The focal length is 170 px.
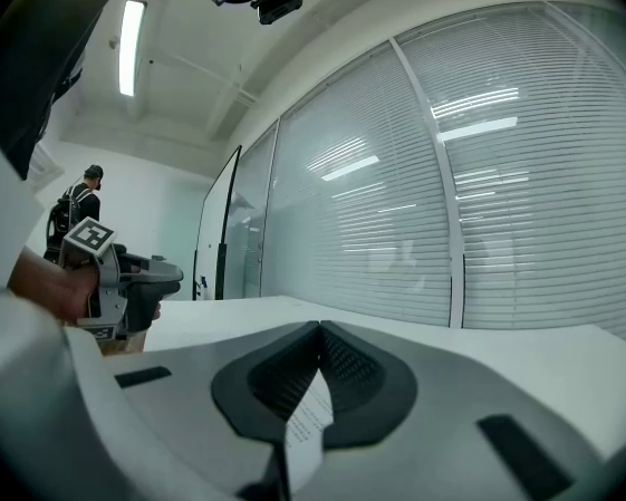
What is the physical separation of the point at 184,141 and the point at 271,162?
7.921ft

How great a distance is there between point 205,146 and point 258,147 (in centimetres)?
180.5

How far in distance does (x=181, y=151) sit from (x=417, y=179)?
3.366 metres

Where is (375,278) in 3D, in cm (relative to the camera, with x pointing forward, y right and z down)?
(58.3, 22.5, 10.3)

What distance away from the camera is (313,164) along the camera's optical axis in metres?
0.882

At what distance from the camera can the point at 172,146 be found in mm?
2030

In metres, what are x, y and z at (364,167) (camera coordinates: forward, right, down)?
(0.646, 0.217, -0.349)

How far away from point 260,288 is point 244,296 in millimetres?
264

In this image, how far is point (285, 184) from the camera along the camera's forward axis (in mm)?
1055

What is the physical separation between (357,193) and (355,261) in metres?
0.283

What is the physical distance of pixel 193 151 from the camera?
2273 mm

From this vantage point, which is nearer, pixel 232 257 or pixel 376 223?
pixel 376 223

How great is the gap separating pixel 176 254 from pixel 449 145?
311.1cm

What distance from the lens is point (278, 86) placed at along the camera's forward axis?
142.1cm

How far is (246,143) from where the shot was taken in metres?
1.744

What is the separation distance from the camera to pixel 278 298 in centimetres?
84.5

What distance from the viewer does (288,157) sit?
3.506 ft

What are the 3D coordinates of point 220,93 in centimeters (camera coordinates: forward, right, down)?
(166.9, -136.9, -223.7)

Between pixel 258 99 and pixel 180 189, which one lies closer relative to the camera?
pixel 258 99

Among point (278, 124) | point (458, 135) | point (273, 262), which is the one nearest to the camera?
point (458, 135)

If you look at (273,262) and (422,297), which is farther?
(273,262)

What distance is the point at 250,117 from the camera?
1.851 m

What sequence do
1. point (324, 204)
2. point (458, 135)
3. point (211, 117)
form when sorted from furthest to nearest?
point (211, 117) → point (324, 204) → point (458, 135)
